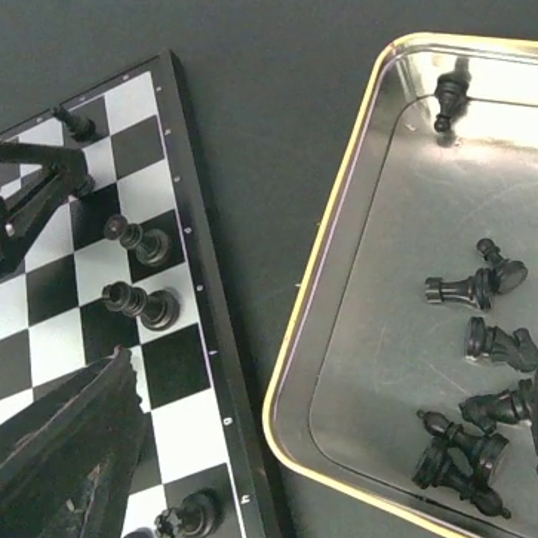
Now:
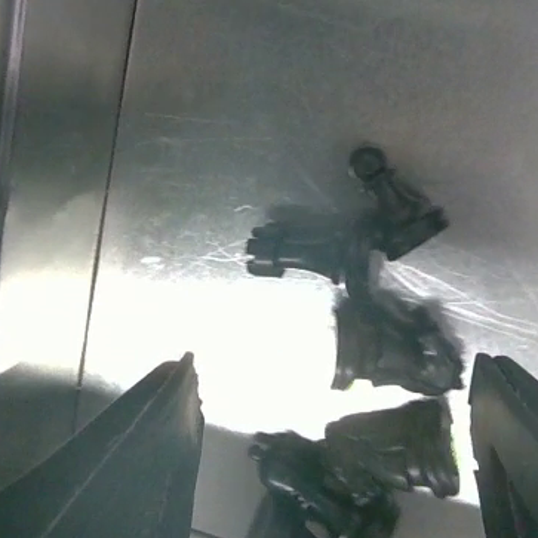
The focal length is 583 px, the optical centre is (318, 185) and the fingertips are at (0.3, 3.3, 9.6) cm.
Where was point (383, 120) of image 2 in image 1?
[492, 231]
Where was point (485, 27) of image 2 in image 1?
out of view
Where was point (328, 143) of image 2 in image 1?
[465, 241]
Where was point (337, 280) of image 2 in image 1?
[472, 298]
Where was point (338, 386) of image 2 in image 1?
[471, 353]
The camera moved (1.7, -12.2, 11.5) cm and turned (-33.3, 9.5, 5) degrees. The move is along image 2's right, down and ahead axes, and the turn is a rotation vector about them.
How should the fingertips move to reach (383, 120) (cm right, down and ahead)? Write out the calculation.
Match in image 1: (492, 231)
Lens distortion: small
Without the rotation = (492, 231) rotated by (33.3, -9.5, -5) degrees = (393, -144)
Disparity in y = -144 - 120 = -264 px
Pixels from centre = -144 - 185 = -329 px
Depth = (focal length * move down - pixels from centre * move ahead) / disparity = (583 * (-12.2) - (-329) * 11.5) / (-264) = (-7112.6 - (-3783.5)) / (-264) = -3329.1 / (-264) = 12.6 cm
Right of the camera = (x - centre x) * depth / focal length = (383 - 318) * 12.6 / 583 = 1.4 cm
Down from the camera = (y - centre y) * depth / focal length = (120 - 185) * 12.6 / 583 = -1.4 cm
Offset = (right, down, depth) - fingertips = (1.4, -1.4, 12.6) - (0.3, 3.3, 9.6) = (1.1, -4.7, 3.0) cm
Would the fingertips close on that exact spot? no
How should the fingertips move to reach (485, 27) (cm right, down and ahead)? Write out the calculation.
Match in image 1: out of view, so can't triangulate
Depth by eye ≈ 12.0 cm
Right of the camera = (x - centre x) * depth / focal length = (485 - 318) * 12.0 / 583 = 3.4 cm
Down from the camera = (y - centre y) * depth / focal length = (27 - 185) * 12.0 / 583 = -3.3 cm
Offset = (right, down, depth) - fingertips = (3.4, -3.3, 12.0) - (0.3, 3.3, 9.6) = (3.1, -6.6, 2.4) cm
Would the fingertips close on that exact spot? no
